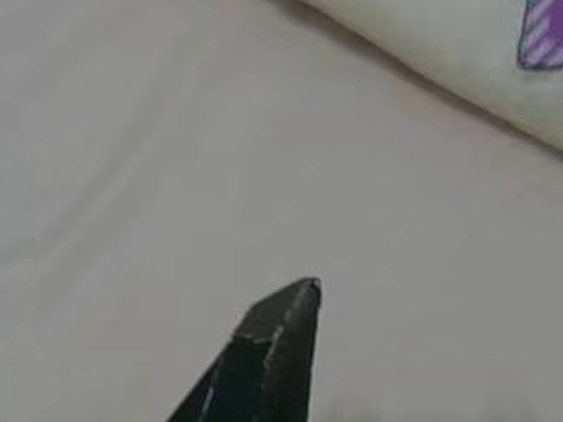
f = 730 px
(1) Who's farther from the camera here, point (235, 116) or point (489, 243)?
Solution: point (235, 116)
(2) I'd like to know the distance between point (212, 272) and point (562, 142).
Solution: 164 millimetres
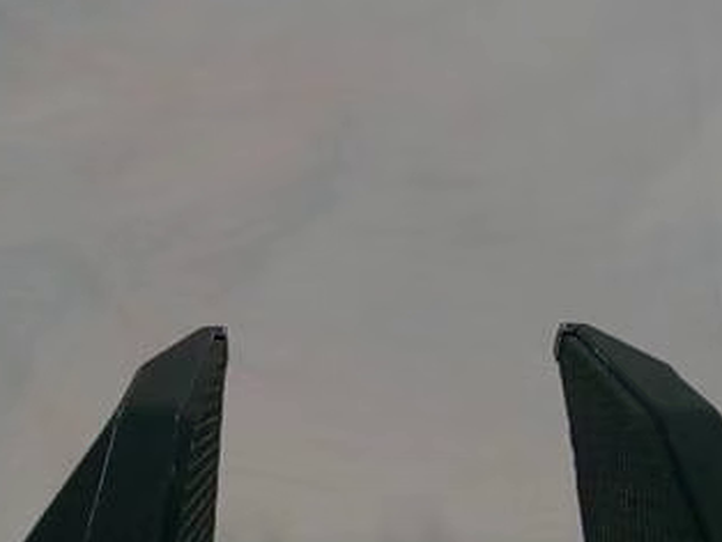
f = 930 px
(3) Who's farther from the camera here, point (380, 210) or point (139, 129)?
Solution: point (139, 129)
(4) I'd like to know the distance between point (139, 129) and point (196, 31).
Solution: 71 millimetres
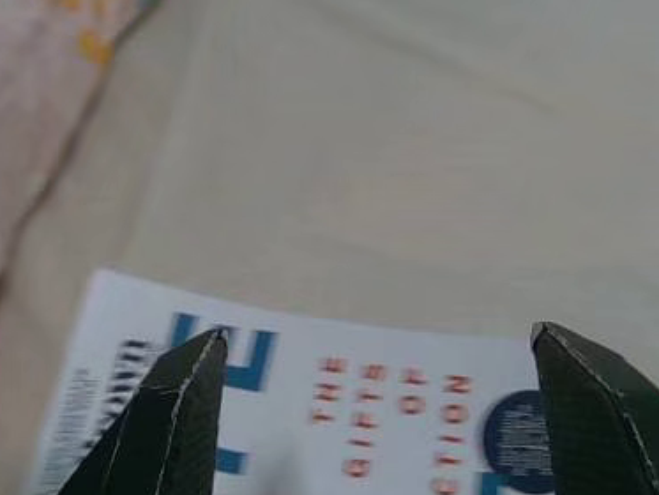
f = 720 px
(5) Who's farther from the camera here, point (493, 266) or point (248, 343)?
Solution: point (493, 266)
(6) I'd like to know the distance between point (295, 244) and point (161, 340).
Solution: 103 millimetres
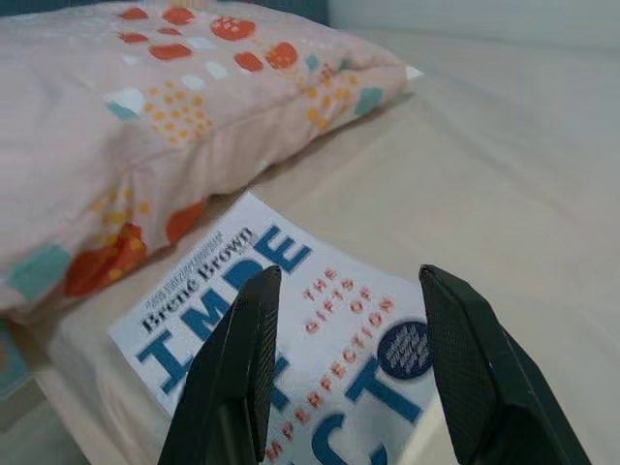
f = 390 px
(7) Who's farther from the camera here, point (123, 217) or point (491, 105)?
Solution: point (491, 105)
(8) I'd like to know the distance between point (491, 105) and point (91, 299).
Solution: 511 millimetres
